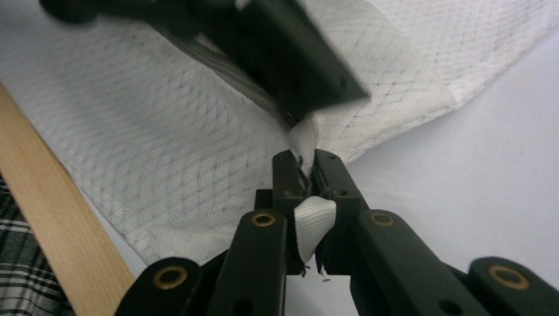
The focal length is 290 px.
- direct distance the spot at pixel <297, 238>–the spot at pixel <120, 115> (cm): 14
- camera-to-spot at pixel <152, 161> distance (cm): 15
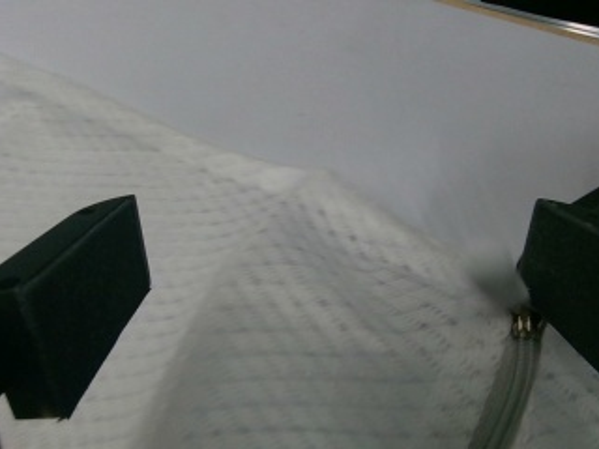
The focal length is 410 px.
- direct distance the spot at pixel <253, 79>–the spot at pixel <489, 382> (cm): 16
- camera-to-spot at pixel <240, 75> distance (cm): 20
